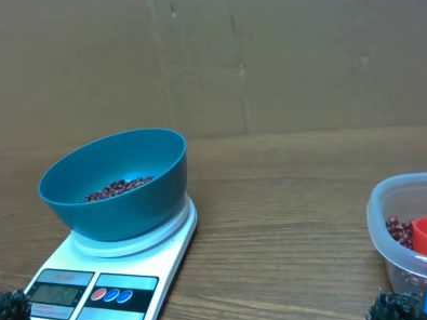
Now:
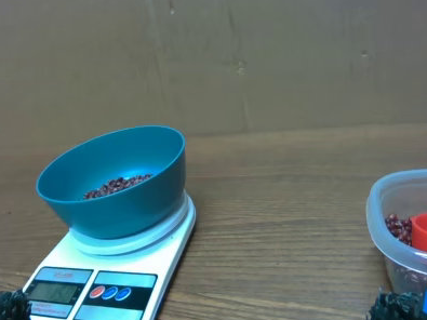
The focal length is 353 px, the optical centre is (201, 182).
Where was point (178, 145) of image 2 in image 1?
[180, 148]
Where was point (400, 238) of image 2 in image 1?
[401, 241]
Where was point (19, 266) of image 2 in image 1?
[21, 268]
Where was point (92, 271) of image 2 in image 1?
[93, 274]
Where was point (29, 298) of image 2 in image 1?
[30, 299]
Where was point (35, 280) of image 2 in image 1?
[36, 282]
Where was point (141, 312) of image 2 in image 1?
[142, 315]
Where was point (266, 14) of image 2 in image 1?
[267, 17]
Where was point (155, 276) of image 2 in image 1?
[156, 278]
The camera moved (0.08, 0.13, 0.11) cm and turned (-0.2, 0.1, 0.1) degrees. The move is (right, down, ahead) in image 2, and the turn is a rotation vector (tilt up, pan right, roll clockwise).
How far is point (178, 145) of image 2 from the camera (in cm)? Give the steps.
Same point in image 1: (180, 148)
Lens distortion: small
Corrected for the turn = (180, 148) rotated by (0.2, -0.1, -0.1) degrees = (179, 147)
Parallax in y = 147 − 145 = 2 px, too small to triangulate
Depth ≈ 40.8 cm
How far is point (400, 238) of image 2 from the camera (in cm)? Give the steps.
Same point in image 1: (401, 241)
Lens distortion: small
Corrected for the turn = (401, 241) rotated by (0.2, -0.1, -0.1) degrees = (400, 239)
Parallax in y = 239 − 238 = 1 px, too small to triangulate
Depth ≈ 28.3 cm
